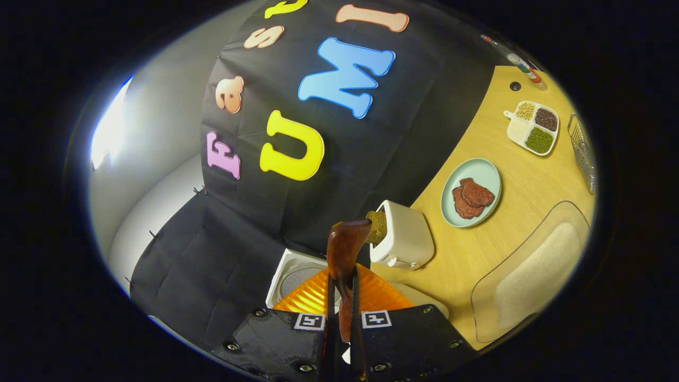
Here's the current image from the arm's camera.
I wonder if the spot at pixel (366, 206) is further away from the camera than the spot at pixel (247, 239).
no
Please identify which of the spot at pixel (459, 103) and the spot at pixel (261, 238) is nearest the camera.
the spot at pixel (459, 103)
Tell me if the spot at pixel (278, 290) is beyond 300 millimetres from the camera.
yes
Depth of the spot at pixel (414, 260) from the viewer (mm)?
approx. 416 millimetres
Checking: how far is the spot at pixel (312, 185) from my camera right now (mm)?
approx. 796 millimetres
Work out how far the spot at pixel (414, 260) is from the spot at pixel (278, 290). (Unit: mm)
approx. 395 millimetres
